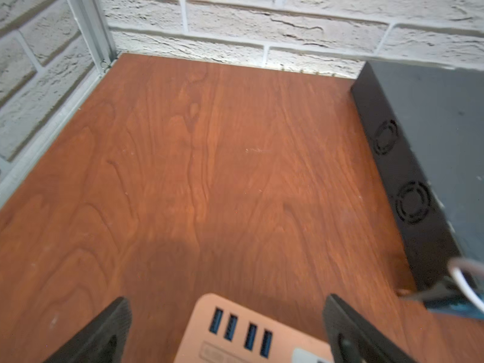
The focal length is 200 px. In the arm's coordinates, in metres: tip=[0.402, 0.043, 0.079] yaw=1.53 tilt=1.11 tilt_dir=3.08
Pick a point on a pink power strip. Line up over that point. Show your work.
Pink power strip: pixel (241, 330)
Spot straight below the gripper: (227, 312)
Error right in the picture ≈ 0.008 m
Error up in the picture ≈ -0.009 m
Picture right, in the arm's axes = (cos(yaw), sin(yaw)) = (cos(1.53), sin(1.53)) = (0.041, 0.999)
Picture up, in the arm's axes = (-sin(yaw), cos(yaw)) = (-0.999, 0.041)
Move = error right * picture right + error up * picture up = 0.008 * (0.041, 0.999) + (-0.009) * (-0.999, 0.041) = (0.009, 0.008) m
New position = tip + move = (0.402, 0.043) + (0.009, 0.008) = (0.411, 0.051) m
Distance to move = sqrt(0.009^2 + 0.008^2) = 0.012 m
Already lined up (within 0.02 m)? 0.012 < 0.02, so yes
